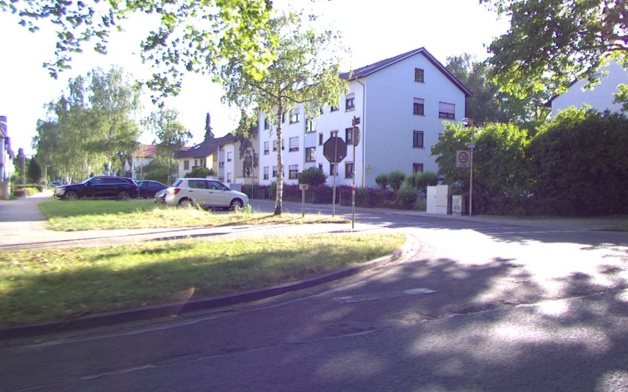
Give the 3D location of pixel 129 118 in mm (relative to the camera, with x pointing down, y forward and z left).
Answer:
(-7431, 47208, 18313)

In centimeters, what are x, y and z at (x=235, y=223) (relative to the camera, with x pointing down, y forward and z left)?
(80, 1441, 240)

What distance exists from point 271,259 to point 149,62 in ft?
18.5

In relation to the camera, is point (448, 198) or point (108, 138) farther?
point (108, 138)

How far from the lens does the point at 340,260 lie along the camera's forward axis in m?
7.78

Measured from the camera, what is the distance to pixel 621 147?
21.2 metres

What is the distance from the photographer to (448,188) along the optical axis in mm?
23606

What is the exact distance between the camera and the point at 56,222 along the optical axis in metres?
13.6

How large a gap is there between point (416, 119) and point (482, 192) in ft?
65.3

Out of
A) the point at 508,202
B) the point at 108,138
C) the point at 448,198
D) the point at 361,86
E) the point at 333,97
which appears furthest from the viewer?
the point at 108,138

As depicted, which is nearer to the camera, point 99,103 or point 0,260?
point 0,260

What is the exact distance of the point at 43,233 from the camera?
11.4 m

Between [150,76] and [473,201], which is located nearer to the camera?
[150,76]

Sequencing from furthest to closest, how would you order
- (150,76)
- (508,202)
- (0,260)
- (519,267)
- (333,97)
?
(508,202) > (333,97) > (150,76) > (519,267) > (0,260)

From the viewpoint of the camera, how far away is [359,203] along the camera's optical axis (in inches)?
1207

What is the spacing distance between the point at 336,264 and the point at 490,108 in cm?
4574

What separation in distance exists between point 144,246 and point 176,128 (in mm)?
21058

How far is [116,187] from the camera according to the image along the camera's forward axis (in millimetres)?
29633

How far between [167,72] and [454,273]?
749cm

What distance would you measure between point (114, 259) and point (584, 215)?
70.2ft

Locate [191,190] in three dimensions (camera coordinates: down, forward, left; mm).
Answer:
(-240, 21870, 5667)

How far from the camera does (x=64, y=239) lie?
415 inches

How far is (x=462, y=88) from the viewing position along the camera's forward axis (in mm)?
43852
